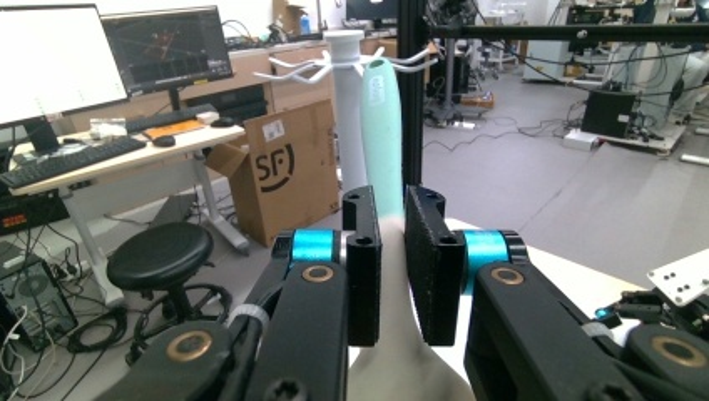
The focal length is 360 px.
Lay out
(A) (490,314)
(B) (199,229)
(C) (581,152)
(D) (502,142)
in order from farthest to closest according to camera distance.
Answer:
1. (D) (502,142)
2. (C) (581,152)
3. (B) (199,229)
4. (A) (490,314)

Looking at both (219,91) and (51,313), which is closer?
(51,313)

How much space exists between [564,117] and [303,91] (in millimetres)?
2613

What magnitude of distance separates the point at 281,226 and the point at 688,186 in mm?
2534

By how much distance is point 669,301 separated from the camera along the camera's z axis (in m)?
0.43

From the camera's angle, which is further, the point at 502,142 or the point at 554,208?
the point at 502,142

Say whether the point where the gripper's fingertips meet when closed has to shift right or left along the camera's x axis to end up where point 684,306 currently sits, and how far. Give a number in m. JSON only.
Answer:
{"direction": "right", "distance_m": 0.362}

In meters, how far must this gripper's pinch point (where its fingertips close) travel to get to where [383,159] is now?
0.04

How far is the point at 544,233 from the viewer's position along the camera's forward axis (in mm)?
1923

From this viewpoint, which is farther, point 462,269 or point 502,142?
point 502,142

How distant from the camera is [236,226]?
2.05 m

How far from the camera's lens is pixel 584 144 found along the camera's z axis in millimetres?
2877

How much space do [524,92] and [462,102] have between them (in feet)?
3.89

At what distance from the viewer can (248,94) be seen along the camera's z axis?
2.63 m

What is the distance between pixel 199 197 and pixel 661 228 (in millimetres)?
2666

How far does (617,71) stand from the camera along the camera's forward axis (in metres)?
2.99

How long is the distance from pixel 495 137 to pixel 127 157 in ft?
9.36

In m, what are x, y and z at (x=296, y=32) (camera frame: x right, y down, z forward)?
(-0.496, -1.438, 3.089)

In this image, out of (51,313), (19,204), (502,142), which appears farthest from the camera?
(502,142)

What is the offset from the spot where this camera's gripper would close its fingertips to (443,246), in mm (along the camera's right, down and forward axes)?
(9, 2, -37)

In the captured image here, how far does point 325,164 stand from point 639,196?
1.93 meters

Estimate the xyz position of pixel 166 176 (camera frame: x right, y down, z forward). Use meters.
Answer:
(-0.950, -0.124, 1.821)

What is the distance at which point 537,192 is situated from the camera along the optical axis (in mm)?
2312

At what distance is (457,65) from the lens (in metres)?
3.91

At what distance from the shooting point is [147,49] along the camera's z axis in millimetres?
1539

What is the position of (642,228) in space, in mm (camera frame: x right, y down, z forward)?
(1532, 145, 1914)

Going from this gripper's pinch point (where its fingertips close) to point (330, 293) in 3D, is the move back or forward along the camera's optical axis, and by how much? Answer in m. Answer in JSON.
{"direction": "back", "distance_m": 0.049}
